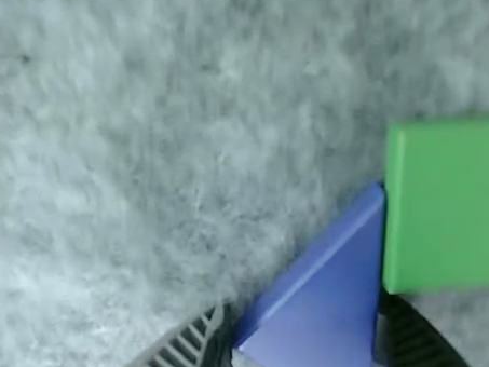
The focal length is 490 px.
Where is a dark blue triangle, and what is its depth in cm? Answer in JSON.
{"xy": [317, 328], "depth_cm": 11.3}
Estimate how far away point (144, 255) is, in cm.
11.3
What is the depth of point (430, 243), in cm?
10.3
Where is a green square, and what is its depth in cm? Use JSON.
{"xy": [474, 203], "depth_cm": 10.0}
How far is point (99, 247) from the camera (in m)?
0.11
